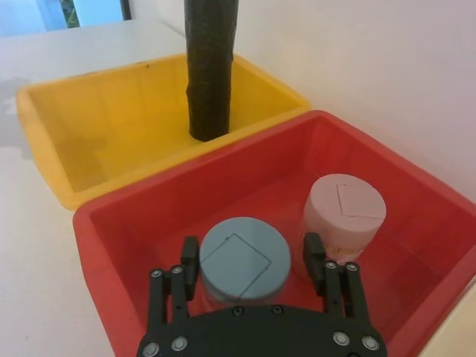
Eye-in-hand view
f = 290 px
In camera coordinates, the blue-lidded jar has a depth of 0.154 metres.
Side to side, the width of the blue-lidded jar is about 0.051 metres.
